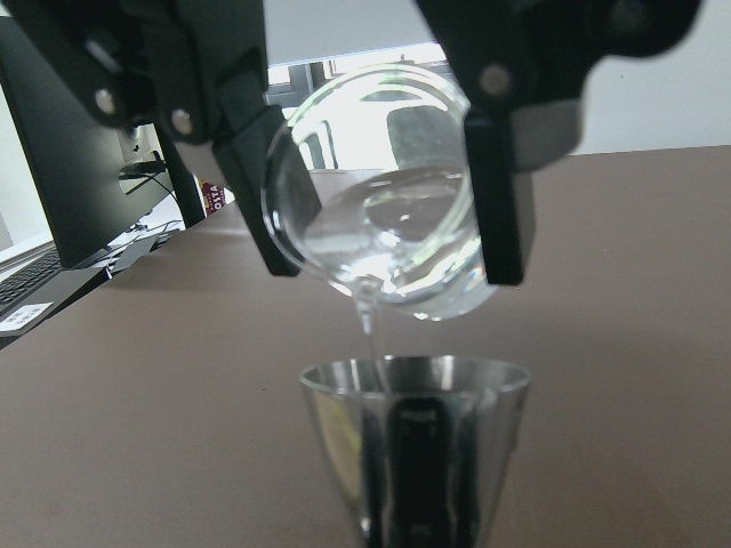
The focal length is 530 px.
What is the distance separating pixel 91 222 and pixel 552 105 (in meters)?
0.80

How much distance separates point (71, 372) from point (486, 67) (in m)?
0.54

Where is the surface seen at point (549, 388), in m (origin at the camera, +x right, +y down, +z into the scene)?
(0.141, 0.086, 0.408)

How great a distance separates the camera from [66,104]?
29.05 inches

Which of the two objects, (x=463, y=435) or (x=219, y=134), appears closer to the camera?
(x=463, y=435)

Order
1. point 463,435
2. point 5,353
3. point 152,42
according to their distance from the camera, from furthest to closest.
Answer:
point 5,353 → point 152,42 → point 463,435

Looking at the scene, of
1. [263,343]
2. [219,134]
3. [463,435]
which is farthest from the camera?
[263,343]

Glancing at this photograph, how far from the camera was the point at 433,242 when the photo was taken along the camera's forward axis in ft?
0.50

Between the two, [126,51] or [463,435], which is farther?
[126,51]

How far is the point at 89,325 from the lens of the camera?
62.0 cm

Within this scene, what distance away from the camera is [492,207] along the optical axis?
0.416 ft

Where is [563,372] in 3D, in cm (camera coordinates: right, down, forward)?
(15.7, 7.6, 42.3)

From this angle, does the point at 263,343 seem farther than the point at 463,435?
Yes

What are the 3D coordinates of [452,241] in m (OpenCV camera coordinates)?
(0.025, -0.010, 0.151)

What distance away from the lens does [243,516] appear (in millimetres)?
333

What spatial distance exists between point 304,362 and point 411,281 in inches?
13.67

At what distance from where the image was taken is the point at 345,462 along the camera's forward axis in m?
0.10

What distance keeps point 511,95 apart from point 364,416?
6.8cm

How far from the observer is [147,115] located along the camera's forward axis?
0.483 feet

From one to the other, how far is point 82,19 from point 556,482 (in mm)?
331

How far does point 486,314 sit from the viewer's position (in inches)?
20.63

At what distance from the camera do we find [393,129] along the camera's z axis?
164 millimetres

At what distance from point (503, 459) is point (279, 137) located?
11.7cm
